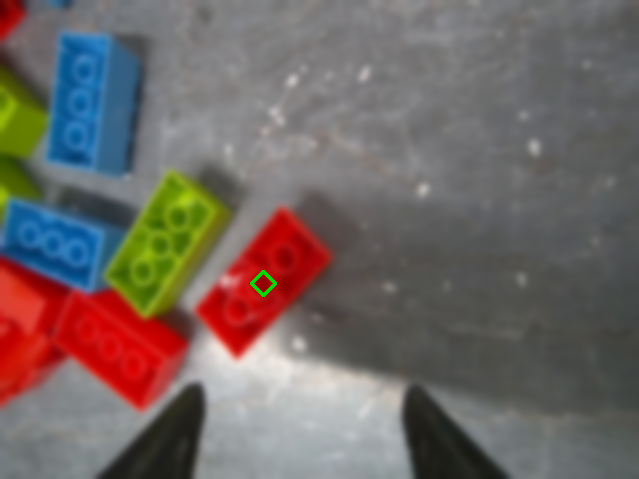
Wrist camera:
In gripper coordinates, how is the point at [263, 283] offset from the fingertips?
1.9 centimeters left, 1.3 centimeters up, 4.6 centimeters forward
